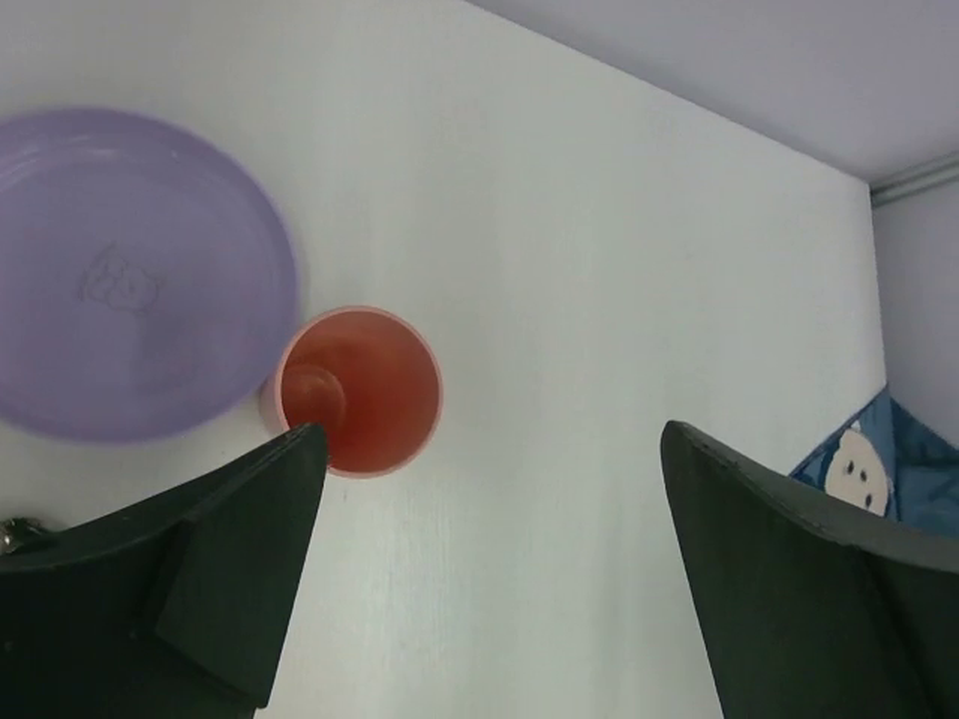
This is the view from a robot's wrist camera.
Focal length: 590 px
Operator: Pick the purple bowl located at <147, 270> as your reference: is the cup located at <357, 373> to the left or to the right in the frame? Return JSON.
Robot: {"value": "right"}
Operator: gripper goes 20 inches forward, fingertips short of the purple bowl located at <147, 270>? Return JSON.
Robot: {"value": false}
